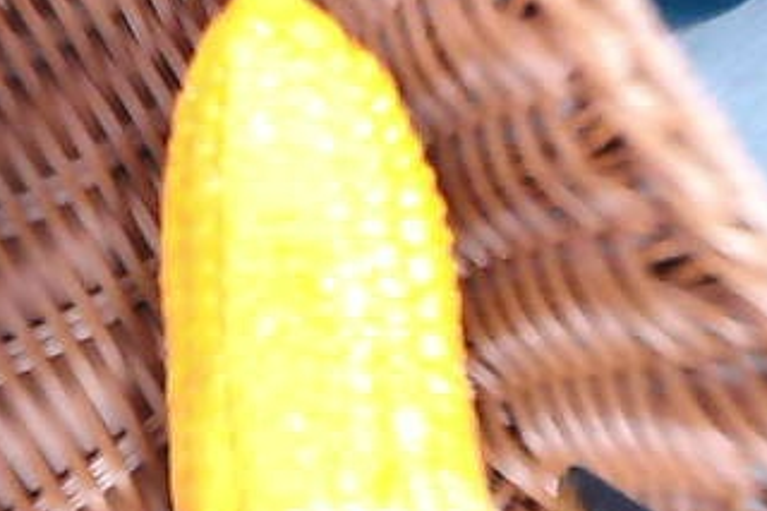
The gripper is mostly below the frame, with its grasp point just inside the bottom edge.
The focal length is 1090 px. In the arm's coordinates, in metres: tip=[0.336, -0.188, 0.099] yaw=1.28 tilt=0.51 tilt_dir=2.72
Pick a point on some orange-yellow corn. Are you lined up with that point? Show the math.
Orange-yellow corn: pixel (334, 459)
Spot straight below the gripper: (268, 487)
Gap right in the picture: about 0.009 m
Gap up in the picture: about 0.004 m
Picture right, in the arm's axes = (cos(yaw), sin(yaw)) = (cos(1.28), sin(1.28)) = (0.287, 0.958)
Picture up, in the arm's axes = (-sin(yaw), cos(yaw)) = (-0.958, 0.287)
Move = gap right * picture right + gap up * picture up = 0.009 * (0.287, 0.958) + 0.004 * (-0.958, 0.287) = (-0.001, 0.010) m
Goal = tip + move = (0.336, -0.188) + (-0.001, 0.010) = (0.335, -0.178) m
Length of the move = sqrt((-0.001)^2 + 0.010^2) = 0.010 m
Lined up (within 0.02 m)? 0.010 < 0.02, so yes
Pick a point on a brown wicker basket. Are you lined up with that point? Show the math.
Brown wicker basket: pixel (617, 195)
Spot straight below the gripper: (268, 487)
Gap right in the picture: about 0.049 m
Gap up in the picture: about 0.040 m
Picture right, in the arm's axes = (cos(yaw), sin(yaw)) = (cos(1.28), sin(1.28)) = (0.287, 0.958)
Picture up, in the arm's axes = (-sin(yaw), cos(yaw)) = (-0.958, 0.287)
Move = gap right * picture right + gap up * picture up = 0.049 * (0.287, 0.958) + 0.040 * (-0.958, 0.287) = (-0.024, 0.058) m
Goal = tip + move = (0.336, -0.188) + (-0.024, 0.058) = (0.312, -0.130) m
Length of the move = sqrt((-0.024)^2 + 0.058^2) = 0.063 m
Lined up (within 0.02 m)? 0.063 >= 0.02, so no
